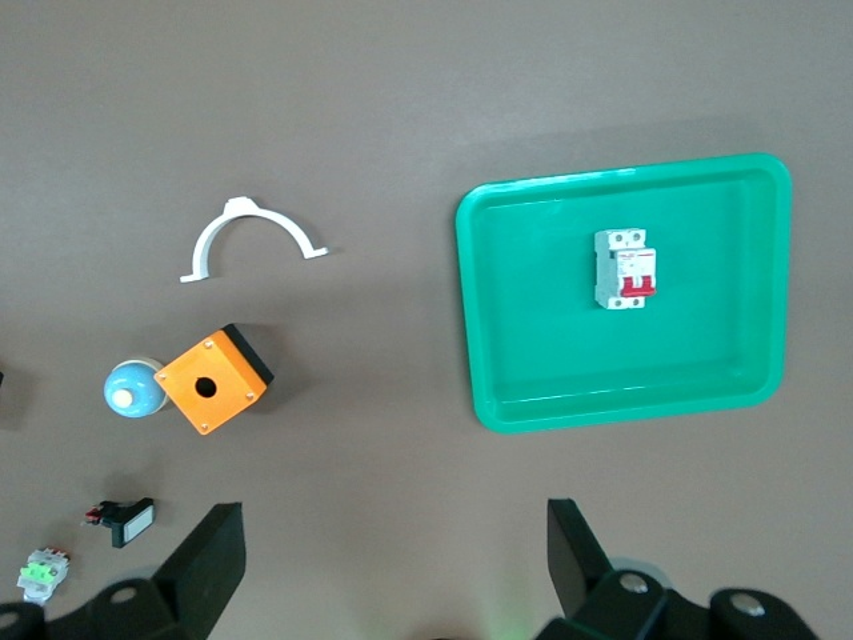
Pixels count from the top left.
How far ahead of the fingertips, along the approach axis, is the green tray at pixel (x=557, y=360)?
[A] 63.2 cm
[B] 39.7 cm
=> [B] 39.7 cm
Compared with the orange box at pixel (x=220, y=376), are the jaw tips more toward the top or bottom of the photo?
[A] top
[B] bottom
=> [B] bottom
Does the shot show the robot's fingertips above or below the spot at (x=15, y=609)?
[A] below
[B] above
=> [B] above
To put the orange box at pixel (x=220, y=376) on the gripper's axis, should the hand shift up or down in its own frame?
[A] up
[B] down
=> [B] down
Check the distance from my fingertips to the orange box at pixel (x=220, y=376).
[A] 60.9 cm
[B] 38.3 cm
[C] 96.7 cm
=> [B] 38.3 cm
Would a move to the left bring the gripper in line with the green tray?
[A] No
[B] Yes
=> [A] No
